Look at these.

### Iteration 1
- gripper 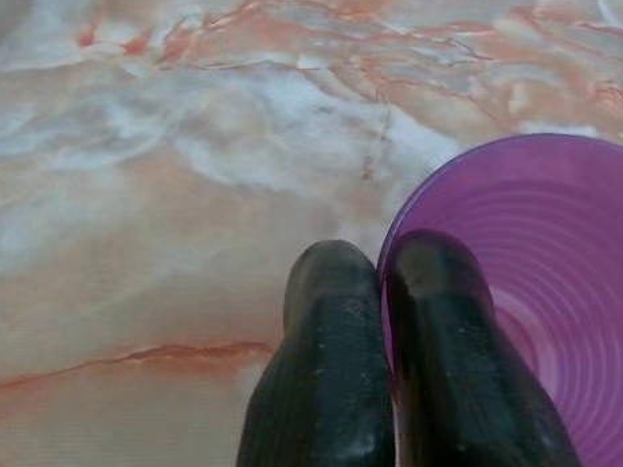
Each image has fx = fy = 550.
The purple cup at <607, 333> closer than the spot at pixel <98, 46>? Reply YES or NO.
YES.
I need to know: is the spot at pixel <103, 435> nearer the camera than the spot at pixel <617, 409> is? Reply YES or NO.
NO.
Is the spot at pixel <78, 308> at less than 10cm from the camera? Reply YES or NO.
NO.
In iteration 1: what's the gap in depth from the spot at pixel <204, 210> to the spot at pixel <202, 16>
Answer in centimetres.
6.6cm.
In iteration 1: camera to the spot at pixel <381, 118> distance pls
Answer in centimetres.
24.1cm.

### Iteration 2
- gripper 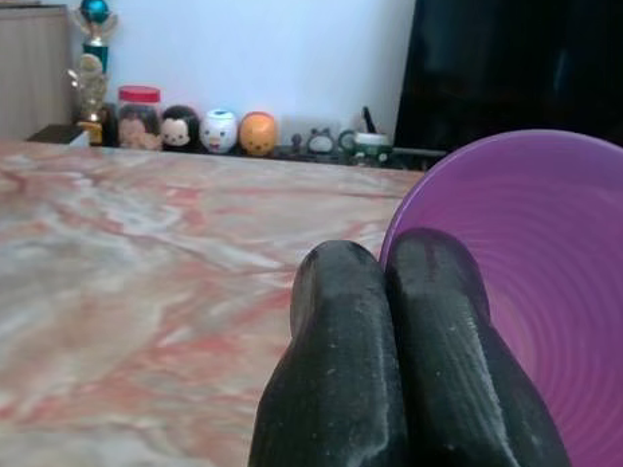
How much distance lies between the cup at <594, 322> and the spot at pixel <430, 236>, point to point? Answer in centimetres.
6.5cm.

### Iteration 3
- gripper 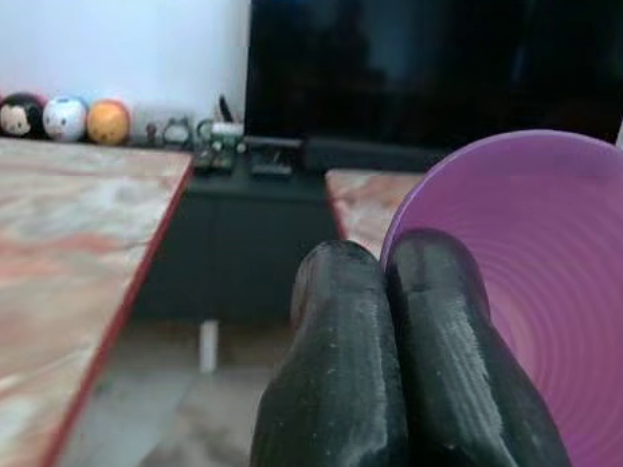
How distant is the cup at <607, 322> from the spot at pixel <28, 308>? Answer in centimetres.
40.1cm.

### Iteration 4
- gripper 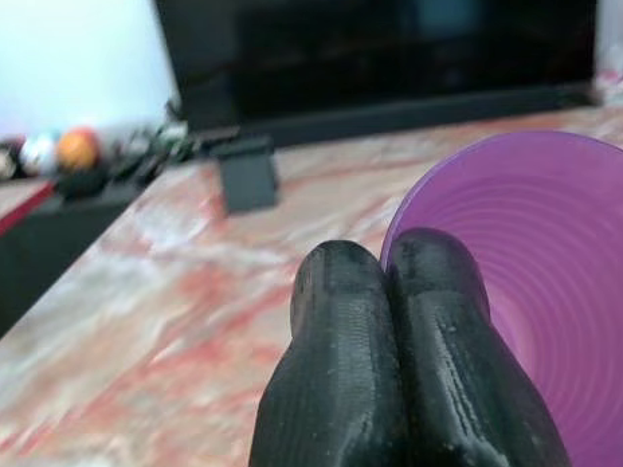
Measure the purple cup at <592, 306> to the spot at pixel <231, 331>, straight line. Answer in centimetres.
32.4cm.
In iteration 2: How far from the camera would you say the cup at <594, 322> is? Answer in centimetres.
13.3cm.
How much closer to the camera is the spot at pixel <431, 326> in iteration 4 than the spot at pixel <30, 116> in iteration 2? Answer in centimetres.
108.0cm.
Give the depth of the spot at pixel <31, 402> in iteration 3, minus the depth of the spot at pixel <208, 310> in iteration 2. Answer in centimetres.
-11.9cm.
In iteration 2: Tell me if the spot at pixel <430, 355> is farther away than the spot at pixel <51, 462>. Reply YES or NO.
NO.
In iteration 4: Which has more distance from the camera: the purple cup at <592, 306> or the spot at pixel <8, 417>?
The spot at pixel <8, 417>.
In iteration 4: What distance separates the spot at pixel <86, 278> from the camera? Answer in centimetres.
56.9cm.
